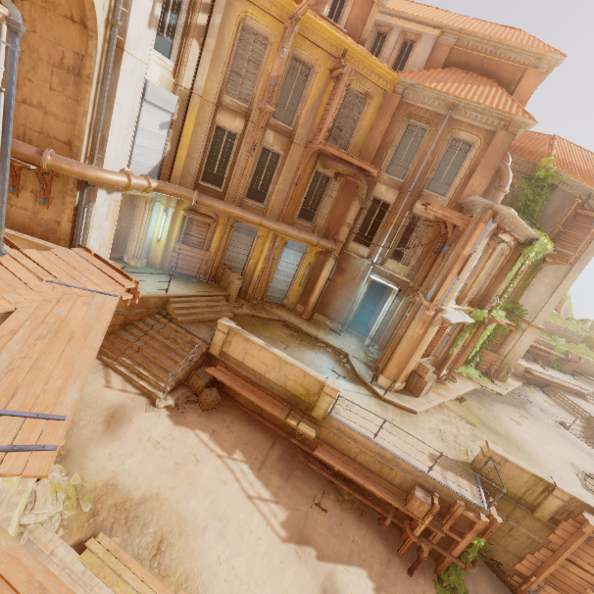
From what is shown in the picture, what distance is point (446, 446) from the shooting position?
12.8m

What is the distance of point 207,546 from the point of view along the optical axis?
860 centimetres

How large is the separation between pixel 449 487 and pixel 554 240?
16.4 metres

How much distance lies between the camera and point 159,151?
12823 mm

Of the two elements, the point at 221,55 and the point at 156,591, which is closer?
the point at 156,591

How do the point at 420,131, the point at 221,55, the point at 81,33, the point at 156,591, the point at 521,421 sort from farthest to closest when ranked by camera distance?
the point at 521,421 > the point at 420,131 > the point at 221,55 > the point at 81,33 > the point at 156,591

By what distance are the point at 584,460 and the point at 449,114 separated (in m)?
19.0

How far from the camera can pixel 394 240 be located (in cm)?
1684

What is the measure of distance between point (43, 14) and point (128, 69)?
7.62 feet

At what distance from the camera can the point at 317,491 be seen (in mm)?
11409

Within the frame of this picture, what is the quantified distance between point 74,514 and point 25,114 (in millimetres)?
11882

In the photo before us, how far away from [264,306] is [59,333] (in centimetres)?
1235

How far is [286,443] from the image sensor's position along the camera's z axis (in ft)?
39.7

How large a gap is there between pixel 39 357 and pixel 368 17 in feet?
64.1

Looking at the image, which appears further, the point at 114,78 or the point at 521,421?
the point at 521,421

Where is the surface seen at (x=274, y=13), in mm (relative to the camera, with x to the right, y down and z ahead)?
(-886, -11320, 12430)

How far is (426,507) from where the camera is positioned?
1016 centimetres

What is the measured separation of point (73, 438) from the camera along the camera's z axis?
9.00 m

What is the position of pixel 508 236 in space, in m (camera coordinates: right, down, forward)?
(8.99, -2.57, 13.38)

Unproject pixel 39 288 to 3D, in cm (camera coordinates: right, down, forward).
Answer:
(-533, -17, 647)

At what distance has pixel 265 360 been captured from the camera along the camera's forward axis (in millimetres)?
12059

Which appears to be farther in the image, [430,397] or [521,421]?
[521,421]

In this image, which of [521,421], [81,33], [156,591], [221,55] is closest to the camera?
[156,591]
